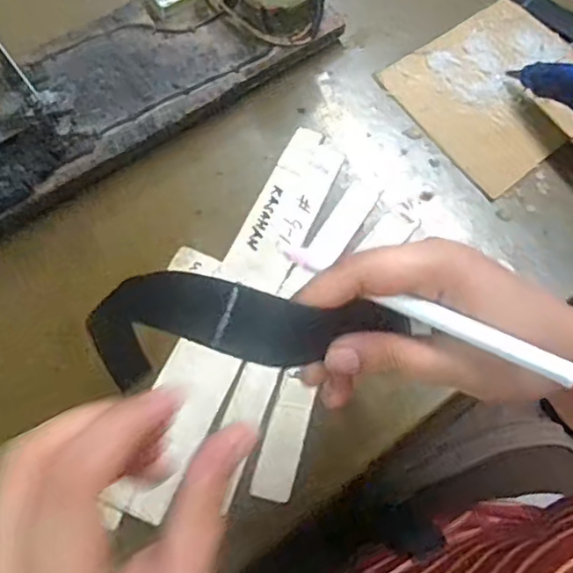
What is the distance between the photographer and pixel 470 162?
1.617ft

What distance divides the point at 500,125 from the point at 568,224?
0.10 m

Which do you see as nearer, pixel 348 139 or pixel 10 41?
pixel 348 139

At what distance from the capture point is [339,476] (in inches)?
17.07

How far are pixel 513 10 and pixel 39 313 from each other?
51.2 cm

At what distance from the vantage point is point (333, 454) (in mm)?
433

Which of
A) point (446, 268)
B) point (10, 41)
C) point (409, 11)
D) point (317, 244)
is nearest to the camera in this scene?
point (446, 268)

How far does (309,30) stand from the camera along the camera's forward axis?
0.51 m

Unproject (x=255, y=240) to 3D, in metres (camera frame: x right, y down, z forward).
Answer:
(-0.023, -0.042, 0.480)

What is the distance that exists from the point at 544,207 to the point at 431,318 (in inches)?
11.70

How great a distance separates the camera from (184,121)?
0.49m

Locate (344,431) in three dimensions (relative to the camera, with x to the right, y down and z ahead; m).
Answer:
(0.043, 0.095, 0.436)

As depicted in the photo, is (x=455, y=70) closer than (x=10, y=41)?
Yes

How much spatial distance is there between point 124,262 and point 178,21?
0.752 ft

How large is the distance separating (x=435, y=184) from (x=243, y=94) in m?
0.18

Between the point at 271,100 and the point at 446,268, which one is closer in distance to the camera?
the point at 446,268

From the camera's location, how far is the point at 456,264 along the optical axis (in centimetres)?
23.2

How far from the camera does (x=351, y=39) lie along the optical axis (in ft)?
1.79

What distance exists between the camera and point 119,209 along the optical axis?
0.49 meters

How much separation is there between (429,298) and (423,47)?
381 millimetres

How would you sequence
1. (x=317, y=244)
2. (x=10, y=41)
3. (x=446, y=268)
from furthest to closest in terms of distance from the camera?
(x=10, y=41)
(x=317, y=244)
(x=446, y=268)

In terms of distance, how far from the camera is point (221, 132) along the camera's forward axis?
503 millimetres

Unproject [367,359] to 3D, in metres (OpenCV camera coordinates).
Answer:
(0.034, 0.027, 0.247)
